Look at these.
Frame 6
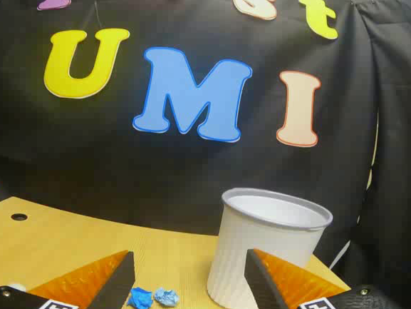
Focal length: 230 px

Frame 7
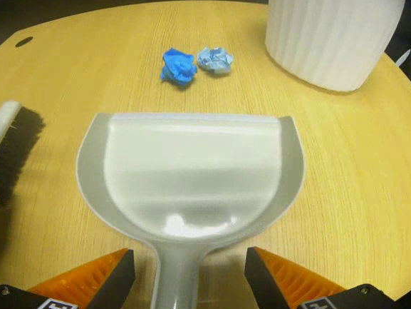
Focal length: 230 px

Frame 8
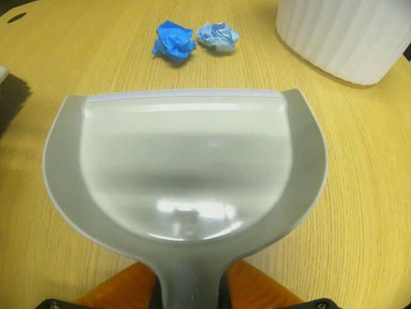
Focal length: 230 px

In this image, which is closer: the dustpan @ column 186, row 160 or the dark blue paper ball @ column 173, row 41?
the dustpan
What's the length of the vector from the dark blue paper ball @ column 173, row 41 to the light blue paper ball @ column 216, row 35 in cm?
5.1 cm
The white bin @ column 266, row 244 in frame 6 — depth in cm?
31.9 cm
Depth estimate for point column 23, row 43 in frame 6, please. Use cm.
52.3 cm
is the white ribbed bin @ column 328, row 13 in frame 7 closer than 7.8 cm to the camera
no
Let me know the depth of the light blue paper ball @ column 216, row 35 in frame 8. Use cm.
22.4 cm
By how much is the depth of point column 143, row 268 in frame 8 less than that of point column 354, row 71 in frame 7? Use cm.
13.0 cm
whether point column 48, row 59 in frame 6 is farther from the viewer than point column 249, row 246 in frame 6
yes
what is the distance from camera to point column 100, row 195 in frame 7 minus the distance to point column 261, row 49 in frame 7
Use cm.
-14.6 cm
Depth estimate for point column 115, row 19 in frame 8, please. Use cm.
27.1 cm
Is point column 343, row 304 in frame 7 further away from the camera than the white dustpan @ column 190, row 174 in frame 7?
no
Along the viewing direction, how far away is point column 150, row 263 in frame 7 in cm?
17.5 cm
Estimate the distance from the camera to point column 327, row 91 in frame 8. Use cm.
23.5 cm
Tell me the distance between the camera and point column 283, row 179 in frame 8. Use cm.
17.4 cm
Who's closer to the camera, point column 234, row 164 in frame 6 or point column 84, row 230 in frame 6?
point column 84, row 230 in frame 6
